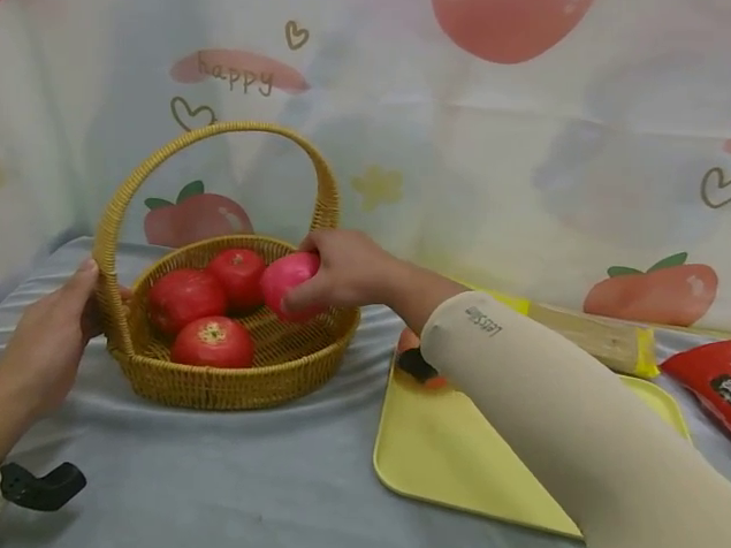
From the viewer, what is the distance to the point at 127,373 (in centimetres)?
49.3

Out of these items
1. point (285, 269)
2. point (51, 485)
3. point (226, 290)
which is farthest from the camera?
point (226, 290)

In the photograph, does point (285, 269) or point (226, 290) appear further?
point (226, 290)

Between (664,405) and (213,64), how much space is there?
2.089ft

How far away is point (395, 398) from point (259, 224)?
0.31 meters

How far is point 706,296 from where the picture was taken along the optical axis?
2.373ft

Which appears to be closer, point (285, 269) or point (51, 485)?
point (51, 485)

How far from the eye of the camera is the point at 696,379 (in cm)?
62.2

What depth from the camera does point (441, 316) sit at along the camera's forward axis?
402 mm

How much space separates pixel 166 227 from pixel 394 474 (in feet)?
1.50

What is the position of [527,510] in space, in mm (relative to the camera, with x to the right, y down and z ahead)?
(138, 225, 481)

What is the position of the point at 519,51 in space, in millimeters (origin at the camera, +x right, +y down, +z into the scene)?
(154, -249, 544)

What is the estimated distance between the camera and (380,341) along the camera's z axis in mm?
661

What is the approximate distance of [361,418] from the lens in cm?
53.8

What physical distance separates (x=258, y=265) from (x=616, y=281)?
1.489 feet

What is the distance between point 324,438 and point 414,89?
1.347 ft

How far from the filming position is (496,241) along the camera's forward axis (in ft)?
2.25

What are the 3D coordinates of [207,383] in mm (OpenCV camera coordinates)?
(-148, 114, 494)

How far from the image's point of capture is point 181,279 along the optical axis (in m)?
0.56

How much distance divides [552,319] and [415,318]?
12.12 inches

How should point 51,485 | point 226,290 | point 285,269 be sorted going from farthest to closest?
point 226,290, point 285,269, point 51,485

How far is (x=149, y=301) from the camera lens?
1.901ft
